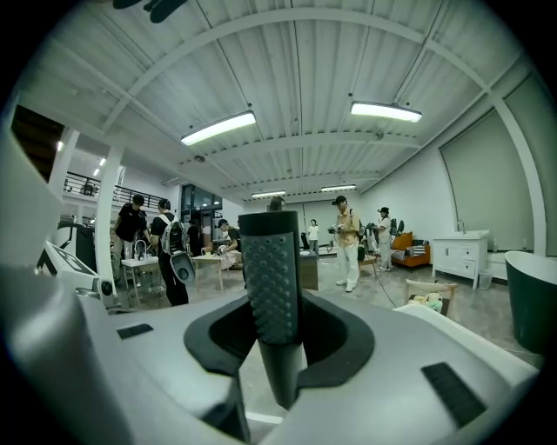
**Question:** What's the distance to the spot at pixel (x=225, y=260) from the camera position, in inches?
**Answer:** Approx. 92.6 inches

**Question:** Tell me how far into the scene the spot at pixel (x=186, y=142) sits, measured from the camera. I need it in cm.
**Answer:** Approx. 155.2 centimetres

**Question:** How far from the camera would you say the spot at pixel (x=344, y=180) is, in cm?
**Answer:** Approx. 392.6 centimetres

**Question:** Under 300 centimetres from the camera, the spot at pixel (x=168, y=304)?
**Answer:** Yes

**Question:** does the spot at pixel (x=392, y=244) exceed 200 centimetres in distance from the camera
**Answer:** Yes

